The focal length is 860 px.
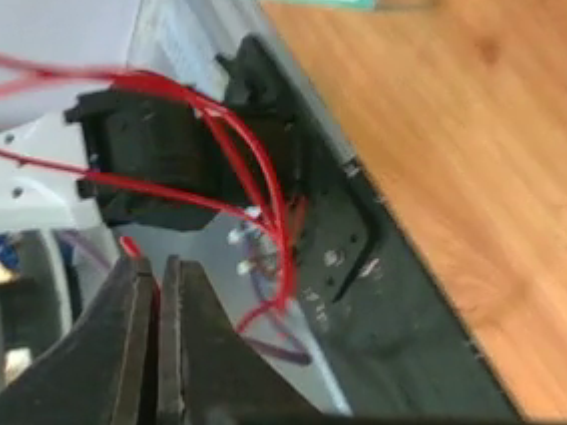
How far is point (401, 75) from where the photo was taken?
0.487 metres

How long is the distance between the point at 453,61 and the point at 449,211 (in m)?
0.077

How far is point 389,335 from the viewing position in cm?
51.1

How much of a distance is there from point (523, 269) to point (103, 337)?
1.135ft

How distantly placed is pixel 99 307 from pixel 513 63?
339 millimetres

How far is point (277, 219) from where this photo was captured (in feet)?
1.849

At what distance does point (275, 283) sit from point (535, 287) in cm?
23.9

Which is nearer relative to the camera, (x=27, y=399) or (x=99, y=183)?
(x=27, y=399)

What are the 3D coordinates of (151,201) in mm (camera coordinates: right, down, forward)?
(-78, -7, 497)

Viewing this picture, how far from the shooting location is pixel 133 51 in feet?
2.813

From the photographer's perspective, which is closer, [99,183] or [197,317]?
[197,317]

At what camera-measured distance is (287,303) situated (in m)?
0.604

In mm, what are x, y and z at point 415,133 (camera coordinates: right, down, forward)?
(70, -43, 480)

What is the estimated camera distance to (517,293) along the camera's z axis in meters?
0.425

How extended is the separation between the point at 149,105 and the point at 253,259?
181 mm

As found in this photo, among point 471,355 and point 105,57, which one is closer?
point 471,355

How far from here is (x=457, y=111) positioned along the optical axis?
451 millimetres

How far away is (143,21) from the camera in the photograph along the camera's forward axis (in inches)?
32.19

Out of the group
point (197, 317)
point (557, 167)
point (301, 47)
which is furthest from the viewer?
point (301, 47)

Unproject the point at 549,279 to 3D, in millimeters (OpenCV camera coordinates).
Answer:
(116, 29, 406)

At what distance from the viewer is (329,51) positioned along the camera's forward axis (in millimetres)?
547

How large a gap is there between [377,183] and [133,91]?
0.155m

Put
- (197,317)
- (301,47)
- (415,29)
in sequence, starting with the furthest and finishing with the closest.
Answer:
(301,47) > (415,29) > (197,317)
